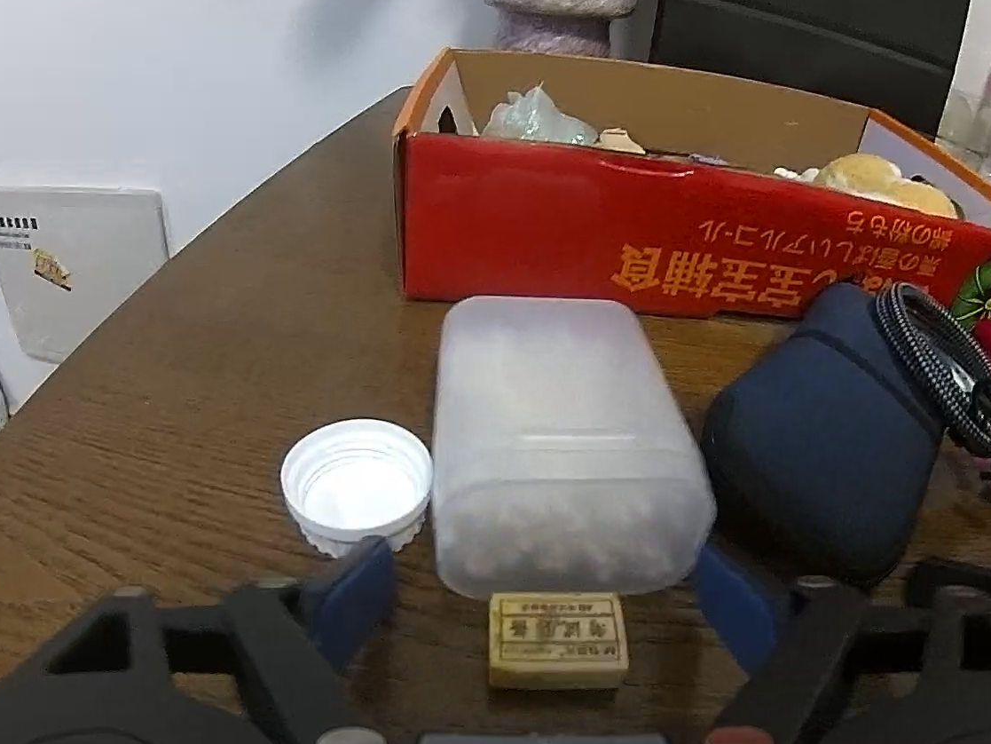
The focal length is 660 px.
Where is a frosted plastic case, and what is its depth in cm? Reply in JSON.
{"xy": [562, 451], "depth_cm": 15.1}
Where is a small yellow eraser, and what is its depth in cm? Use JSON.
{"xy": [557, 637], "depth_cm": 14.1}
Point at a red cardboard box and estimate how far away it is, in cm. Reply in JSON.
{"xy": [700, 256], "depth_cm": 25.9}
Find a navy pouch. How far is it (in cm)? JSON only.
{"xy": [820, 451], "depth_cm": 17.3}
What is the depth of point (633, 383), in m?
0.175
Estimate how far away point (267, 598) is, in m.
0.092
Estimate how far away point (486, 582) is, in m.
0.147
